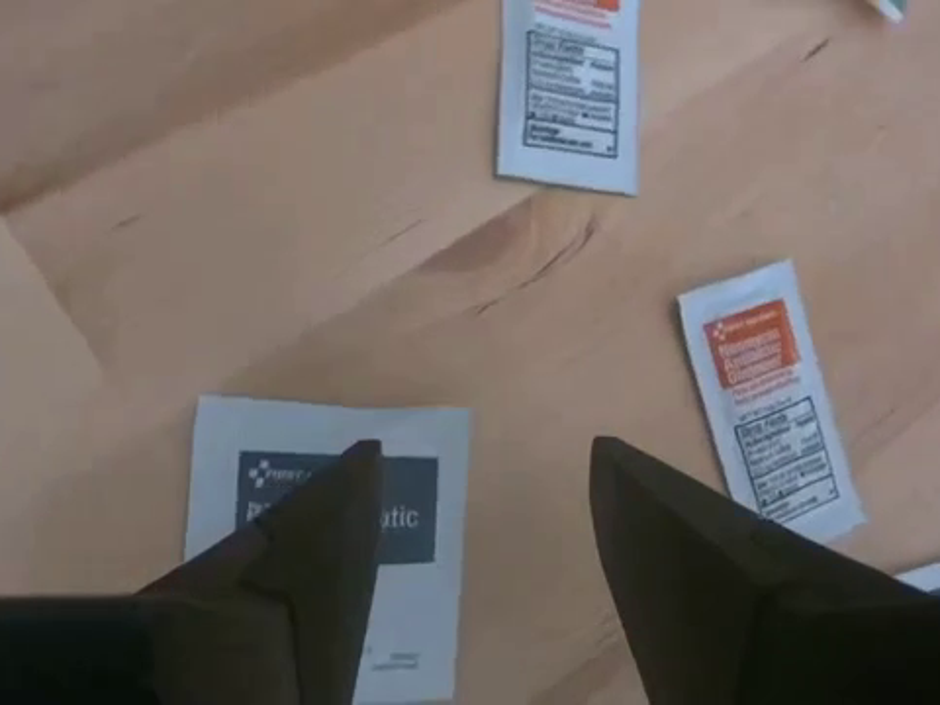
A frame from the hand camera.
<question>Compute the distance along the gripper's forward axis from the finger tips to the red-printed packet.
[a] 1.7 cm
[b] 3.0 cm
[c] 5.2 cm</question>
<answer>[b] 3.0 cm</answer>
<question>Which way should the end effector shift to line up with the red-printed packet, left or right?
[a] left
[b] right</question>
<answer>[b] right</answer>
